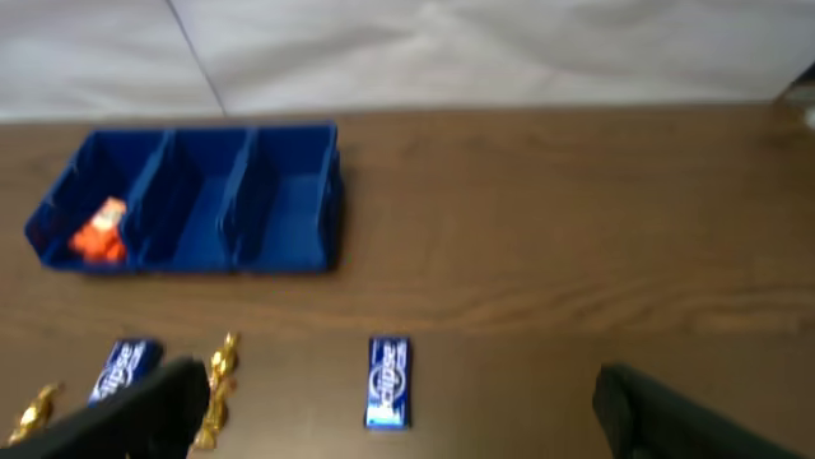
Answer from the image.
The blue pack near column 389, row 364 width? Reply in plain English.
I'd say 3.5 cm.
What is the real-world size of the tray at its longest? Reply in plain English.
About 30.5 cm.
What is the direct line distance between the tray near column 231, row 190 and the gold candy near column 35, row 416? Reply in plain English.
It comes to 26.0 cm.
I'd like the real length of the blue pack near column 389, row 364, please. Reply in plain English.
Roughly 7.6 cm.
